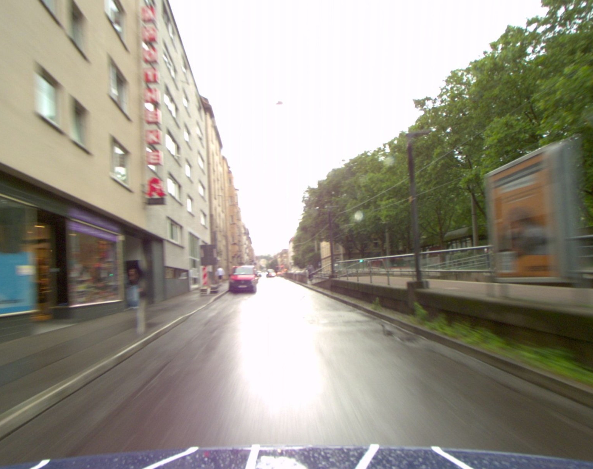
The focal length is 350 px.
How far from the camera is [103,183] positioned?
34.3ft

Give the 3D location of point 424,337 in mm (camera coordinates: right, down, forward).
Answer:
(2828, 2372, 8187)

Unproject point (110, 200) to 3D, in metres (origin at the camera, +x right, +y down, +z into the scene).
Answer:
(-6.02, -1.08, 10.75)

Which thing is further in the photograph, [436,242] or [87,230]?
[436,242]

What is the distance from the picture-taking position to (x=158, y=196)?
13.9 m

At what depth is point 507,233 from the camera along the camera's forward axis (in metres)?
6.06

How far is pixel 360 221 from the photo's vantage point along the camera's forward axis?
49172 millimetres

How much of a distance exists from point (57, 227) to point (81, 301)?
260 centimetres

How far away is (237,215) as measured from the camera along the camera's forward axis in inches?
2460

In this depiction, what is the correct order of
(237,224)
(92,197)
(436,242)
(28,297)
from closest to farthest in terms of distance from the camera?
(28,297), (92,197), (436,242), (237,224)

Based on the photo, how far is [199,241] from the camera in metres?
28.5

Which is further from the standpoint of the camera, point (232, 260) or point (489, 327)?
point (232, 260)

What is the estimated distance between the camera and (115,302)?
11.2 meters

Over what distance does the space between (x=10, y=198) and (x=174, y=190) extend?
50.3ft

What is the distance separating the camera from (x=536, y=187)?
5.47 m

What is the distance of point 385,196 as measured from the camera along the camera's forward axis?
162 ft

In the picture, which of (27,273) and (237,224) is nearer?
(27,273)

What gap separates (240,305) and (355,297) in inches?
205

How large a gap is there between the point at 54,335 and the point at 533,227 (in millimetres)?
9618

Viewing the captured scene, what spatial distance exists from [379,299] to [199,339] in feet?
20.3

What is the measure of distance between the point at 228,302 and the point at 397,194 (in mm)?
29487

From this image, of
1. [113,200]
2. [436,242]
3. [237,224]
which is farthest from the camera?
[237,224]

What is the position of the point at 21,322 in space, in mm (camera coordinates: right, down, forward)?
(-5699, 1801, 6464)
